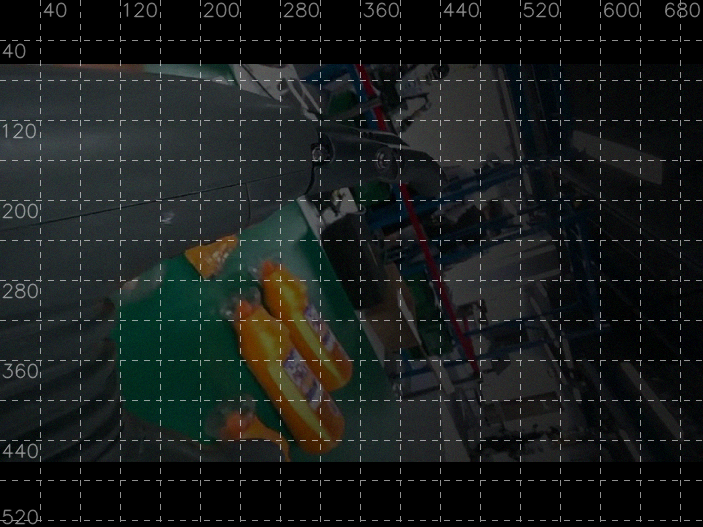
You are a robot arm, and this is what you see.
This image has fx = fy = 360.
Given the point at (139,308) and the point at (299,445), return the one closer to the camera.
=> Pretty sure it's the point at (139,308).
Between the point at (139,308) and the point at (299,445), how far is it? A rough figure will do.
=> Roughly 31 cm in a straight line.
